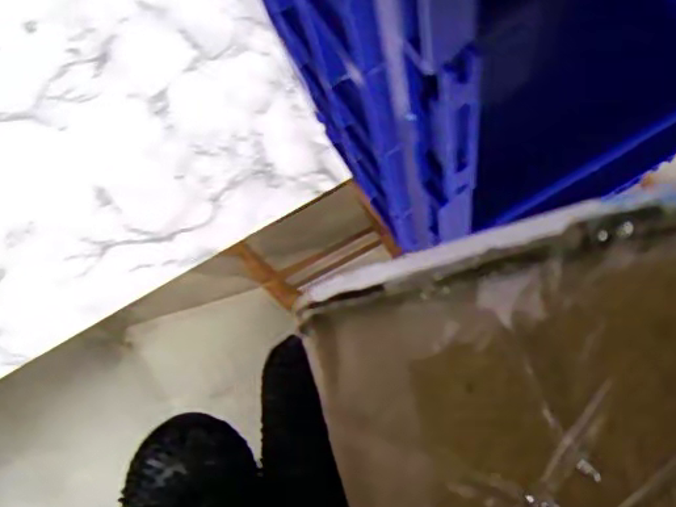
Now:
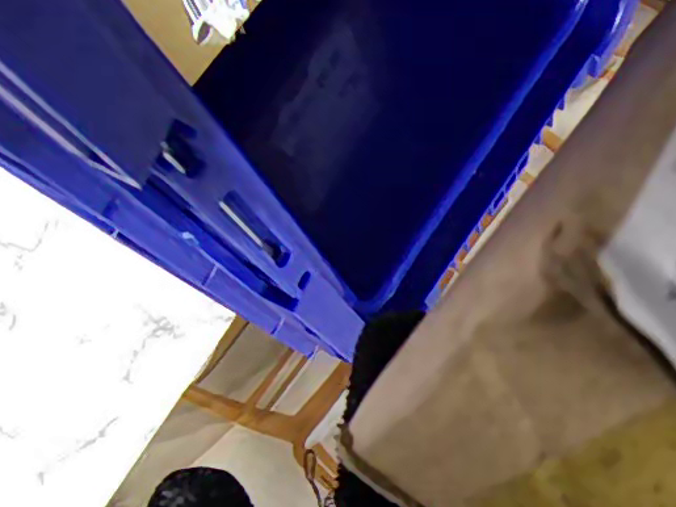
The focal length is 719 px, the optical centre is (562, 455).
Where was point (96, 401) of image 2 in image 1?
[181, 207]
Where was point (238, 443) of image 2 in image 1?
[256, 303]
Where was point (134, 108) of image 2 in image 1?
[456, 24]
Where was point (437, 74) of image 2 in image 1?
[601, 79]
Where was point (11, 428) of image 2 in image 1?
[107, 196]
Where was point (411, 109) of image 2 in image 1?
[569, 96]
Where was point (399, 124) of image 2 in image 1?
[554, 103]
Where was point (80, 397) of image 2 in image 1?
[172, 197]
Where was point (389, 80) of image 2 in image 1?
[561, 65]
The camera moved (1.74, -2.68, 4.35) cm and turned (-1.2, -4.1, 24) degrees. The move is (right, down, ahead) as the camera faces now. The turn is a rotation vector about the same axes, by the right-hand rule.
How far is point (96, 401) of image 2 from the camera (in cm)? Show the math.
Same point in image 1: (181, 207)
Lens distortion: small
With the camera's turn undone = (181, 207) rotated by (1.2, 4.1, -24) degrees = (174, 361)
Parallax in x = 174 - 96 = 78 px
Pixels from centre = 174 - 562 = -388 px
Depth = (focal length * move right - pixels from centre * move ahead) / parallax = (719 * 1.74 - (-388) * 4.35) / 78 = (1251.06 - (-1687.8)) / 78 = 2938.86 / 78 = 37.7 cm
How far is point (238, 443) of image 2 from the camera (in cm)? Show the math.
Same point in image 1: (256, 303)
Lens distortion: small
With the camera's turn undone = (256, 303) rotated by (1.2, 4.1, -24) degrees = (276, 416)
Parallax in x = 276 - 238 = 38 px
Pixels from centre = 276 - 562 = -286 px
Depth = (focal length * move right - pixels from centre * move ahead) / parallax = (719 * 1.74 - (-286) * 4.35) / 38 = (1251.06 - (-1244.1)) / 38 = 2495.16 / 38 = 65.7 cm
